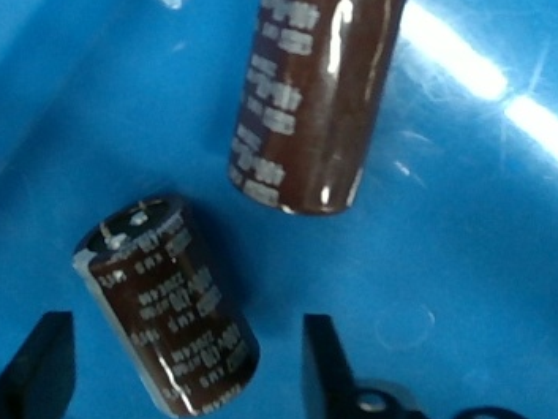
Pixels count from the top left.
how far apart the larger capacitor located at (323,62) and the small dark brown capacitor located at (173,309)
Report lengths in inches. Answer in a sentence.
Taking depth into account, the larger capacitor located at (323,62) and the small dark brown capacitor located at (173,309) are 2.4 in apart.

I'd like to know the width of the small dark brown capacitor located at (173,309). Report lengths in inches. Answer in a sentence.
Width-wise, the small dark brown capacitor located at (173,309) comes in at 0.9 in.

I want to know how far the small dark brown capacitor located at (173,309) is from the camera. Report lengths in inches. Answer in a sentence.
From the lens, the small dark brown capacitor located at (173,309) is about 5.3 in away.

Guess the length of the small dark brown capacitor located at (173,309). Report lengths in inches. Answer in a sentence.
A ruler laid along the small dark brown capacitor located at (173,309) would read about 2.0 in.

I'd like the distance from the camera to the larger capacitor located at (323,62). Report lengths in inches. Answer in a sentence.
The larger capacitor located at (323,62) is at a depth of 4.9 in.

